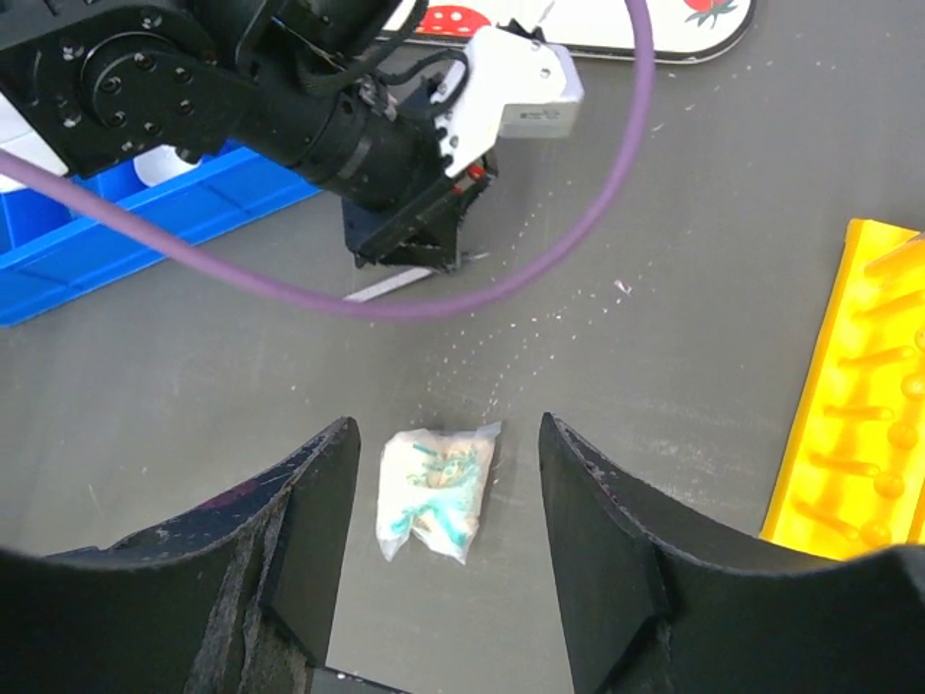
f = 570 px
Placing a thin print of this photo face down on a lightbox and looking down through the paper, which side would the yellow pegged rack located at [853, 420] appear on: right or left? left
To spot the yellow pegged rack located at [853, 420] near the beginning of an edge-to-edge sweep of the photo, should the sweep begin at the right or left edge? right
